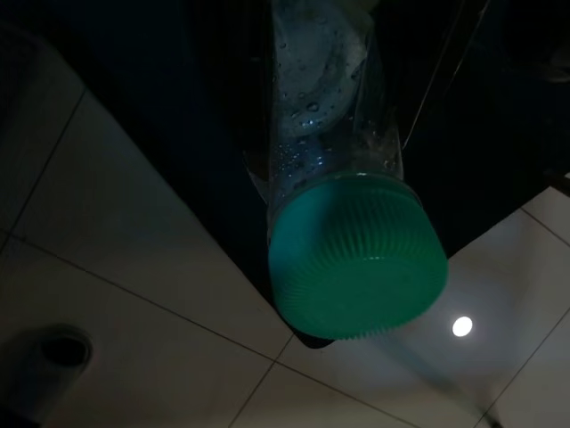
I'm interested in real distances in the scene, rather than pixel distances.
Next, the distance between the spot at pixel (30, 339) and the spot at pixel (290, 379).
Approximately 60.6 cm.
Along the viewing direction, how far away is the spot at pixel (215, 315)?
Depth: 80.8 cm.
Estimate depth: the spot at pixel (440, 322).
89.2 cm or so.
